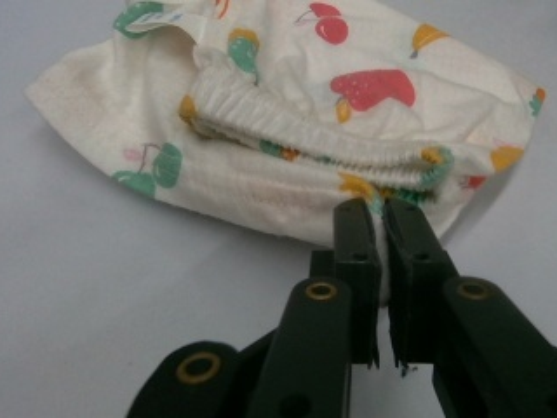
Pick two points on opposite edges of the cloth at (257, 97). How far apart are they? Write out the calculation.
Physical size ~ 14.8 cm
Edge pixels: (88, 48), (502, 169)
Size in pixels = sqrt((502 - 88)**2 + (169 - 48)**2) = 431 px
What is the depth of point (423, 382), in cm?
11.7
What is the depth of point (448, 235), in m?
0.145
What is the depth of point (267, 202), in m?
0.106
